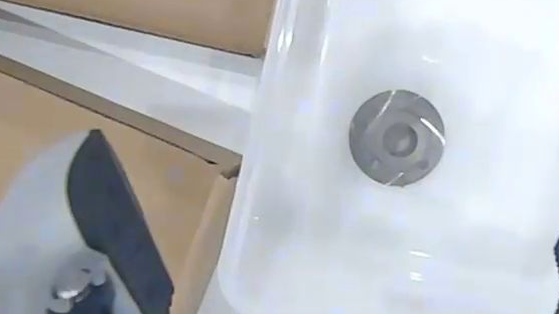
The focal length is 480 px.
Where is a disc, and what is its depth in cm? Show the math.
Pixel: (397, 139)
Edge pixels: (375, 95), (418, 180)
Span in pixels = sqrt((418 - 375)^2 + (180 - 95)^2) = 95 px
Real span ≈ 5.5 cm
Distance from the camera = focal length * real span / span in pixels = 480 * 5.5 / 95 = 27.8 cm
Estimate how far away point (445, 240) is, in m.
0.291
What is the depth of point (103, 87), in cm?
27.8
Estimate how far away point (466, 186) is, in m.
0.288
